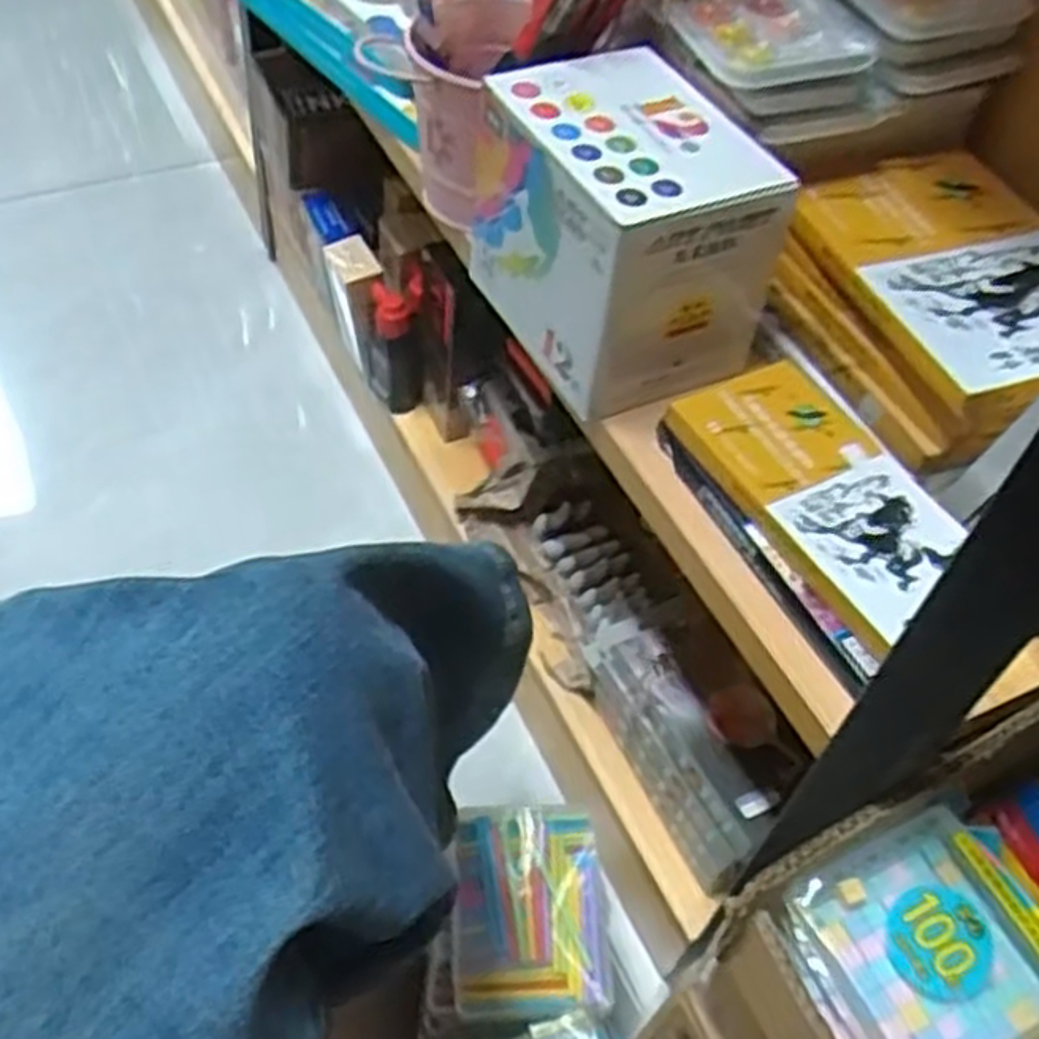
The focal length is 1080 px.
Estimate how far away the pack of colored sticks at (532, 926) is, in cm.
61.6
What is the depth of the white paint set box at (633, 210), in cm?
61.5
